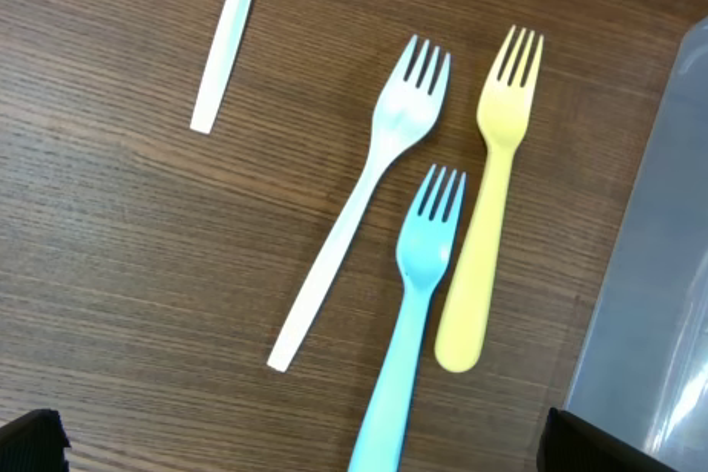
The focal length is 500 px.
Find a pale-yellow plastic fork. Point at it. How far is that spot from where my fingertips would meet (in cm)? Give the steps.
Where the fingertips would meet: at (298, 434), depth ≈ 9.5 cm
Pale-yellow plastic fork: at (509, 88), depth ≈ 23.3 cm
Forward = object depth − fingertip depth = 23.3 − 9.5 = 13.8 cm
Right of the fingertips ≈ 9.8 cm
Down from the fingertips ≈ -11.4 cm
Total distance = √(forward² + right² + down²) = √(13.8² + 9.8² + (-11.4)²) = 20.4 cm
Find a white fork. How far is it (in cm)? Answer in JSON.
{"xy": [411, 98], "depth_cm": 22.0}
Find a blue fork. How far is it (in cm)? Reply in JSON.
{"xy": [428, 235], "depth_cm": 22.8}
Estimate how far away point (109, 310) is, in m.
0.215
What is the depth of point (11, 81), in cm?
21.2
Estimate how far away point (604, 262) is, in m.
0.244
